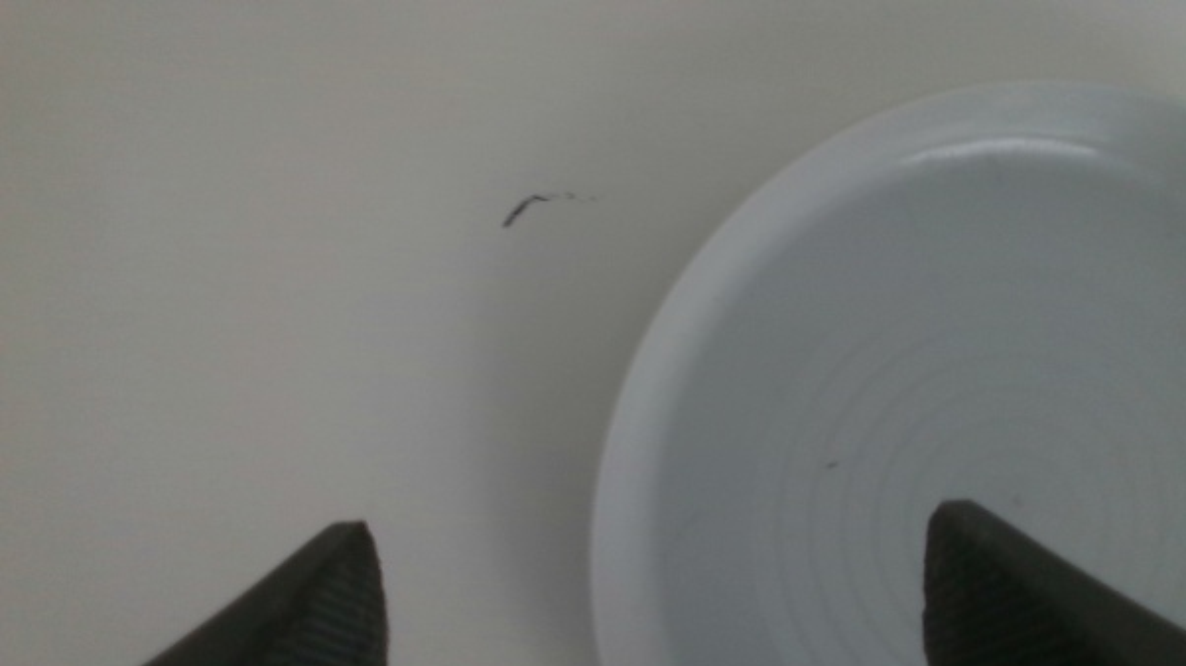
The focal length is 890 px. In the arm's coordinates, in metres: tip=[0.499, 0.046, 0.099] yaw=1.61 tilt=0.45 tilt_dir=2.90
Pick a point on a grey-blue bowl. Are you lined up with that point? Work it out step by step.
Grey-blue bowl: pixel (946, 375)
Going straight down, the gripper lands at: (614, 510)
Error right in the image ≈ 0.075 m
Error up in the image ≈ 0.025 m
Image right, in the arm's axes = (cos(yaw), sin(yaw)) = (cos(1.61), sin(1.61)) = (-0.039, 0.999)
Image up, in the arm's axes = (-sin(yaw), cos(yaw)) = (-0.999, -0.039)
Move = error right · image right + error up · image up = 0.075 · (-0.039, 0.999) + 0.025 · (-0.999, -0.039) = (-0.028, 0.074) m
Goal = tip + move = (0.499, 0.046) + (-0.028, 0.074) = (0.471, 0.120) m
Length of the move = √((-0.028)² + 0.074²) = 0.079 m
Lined up (within 0.02 m)? 0.079 ≥ 0.02, so no
